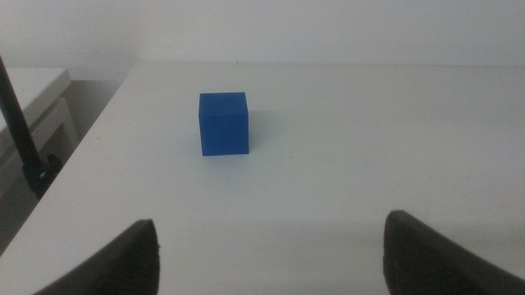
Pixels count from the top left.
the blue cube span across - 4.9 centimetres
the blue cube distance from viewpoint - 38.5 centimetres
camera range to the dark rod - 41.9 centimetres
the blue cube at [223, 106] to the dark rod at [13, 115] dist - 24.2 centimetres
